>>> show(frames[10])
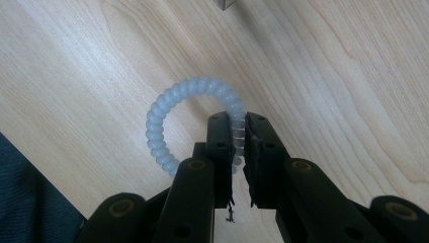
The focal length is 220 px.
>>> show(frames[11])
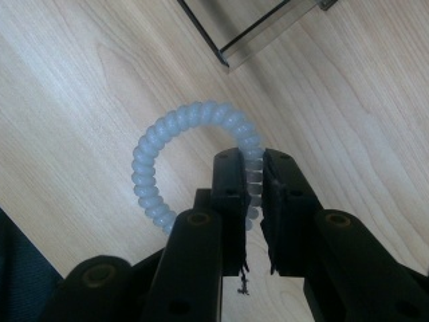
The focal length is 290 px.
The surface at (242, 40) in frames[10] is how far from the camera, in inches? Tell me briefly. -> About 6.6 inches from the camera.
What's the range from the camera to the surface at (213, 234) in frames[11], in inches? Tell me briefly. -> 2.6 inches from the camera.
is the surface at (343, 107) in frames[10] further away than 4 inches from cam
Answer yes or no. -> yes
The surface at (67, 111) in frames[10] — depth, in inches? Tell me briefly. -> 6.7 inches, roughly.
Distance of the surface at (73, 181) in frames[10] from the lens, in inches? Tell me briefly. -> It's about 7.1 inches away.
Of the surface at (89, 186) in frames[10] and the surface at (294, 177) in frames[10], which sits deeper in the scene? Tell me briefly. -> The surface at (89, 186) in frames[10] sits farther back.
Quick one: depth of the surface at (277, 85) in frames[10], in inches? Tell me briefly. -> 6.9 inches from the camera.
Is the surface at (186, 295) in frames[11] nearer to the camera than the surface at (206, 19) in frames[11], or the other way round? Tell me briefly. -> Closer: the surface at (186, 295) in frames[11]
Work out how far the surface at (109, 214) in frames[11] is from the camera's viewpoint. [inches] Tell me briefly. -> Approximately 8.4 inches.
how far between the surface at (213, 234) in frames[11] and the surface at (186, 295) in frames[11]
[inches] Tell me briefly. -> 0.7 inches or so.
